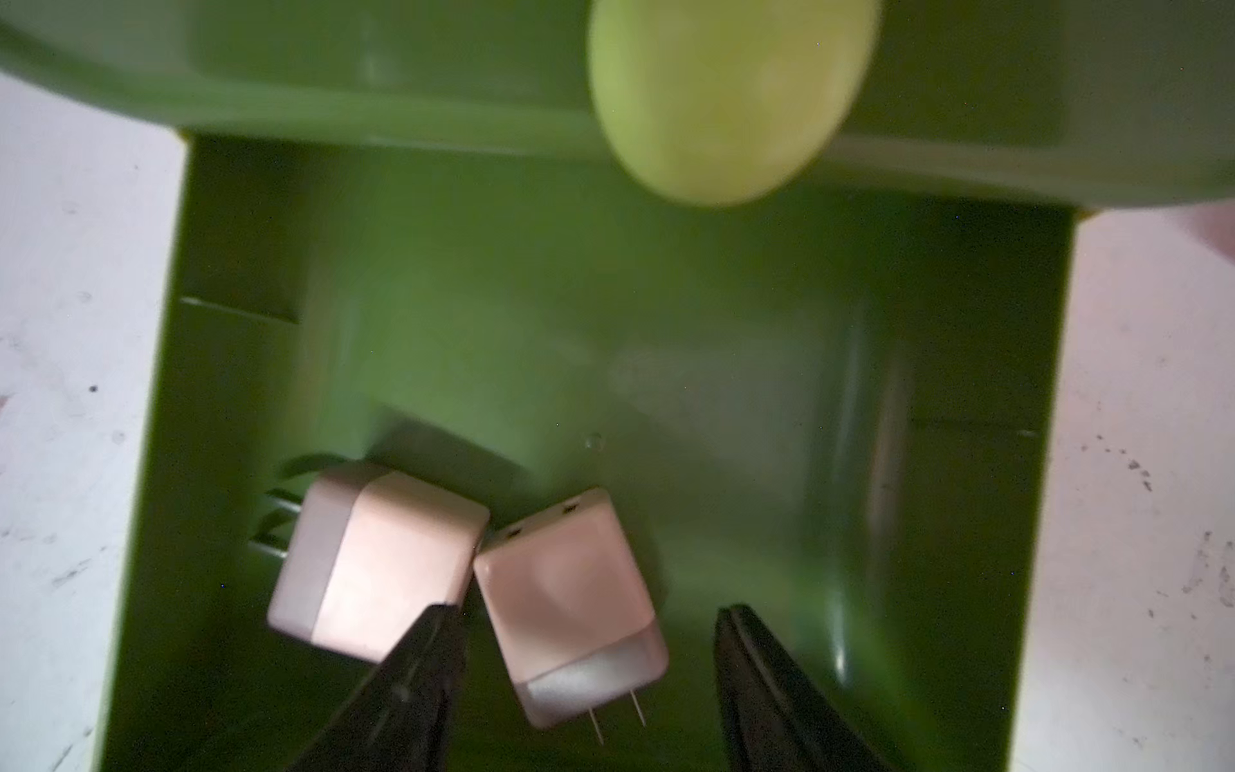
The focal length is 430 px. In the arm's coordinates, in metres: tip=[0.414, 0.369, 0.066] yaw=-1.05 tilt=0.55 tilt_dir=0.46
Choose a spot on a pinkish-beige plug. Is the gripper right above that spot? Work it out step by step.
Pinkish-beige plug: at (567, 588)
Where the gripper would land: (600, 602)
Error right in the picture ≈ -0.008 m
Error up in the picture ≈ 0.004 m
Picture right, in the arm's axes = (cos(yaw), sin(yaw)) = (cos(-1.05), sin(-1.05)) = (0.498, -0.867)
Picture up, in the arm's axes = (-sin(yaw), cos(yaw)) = (0.867, 0.498)
Move = error right × picture right + error up × picture up = -0.008 × (0.498, -0.867) + 0.004 × (0.867, 0.498) = (-0.001, 0.009) m
Target = tip + move = (0.414, 0.369) + (-0.001, 0.009) = (0.413, 0.378) m
Distance to move = √((-0.001)² + 0.009²) = 0.009 m
Lined up (within 0.02 m)? 0.009 < 0.02, so yes
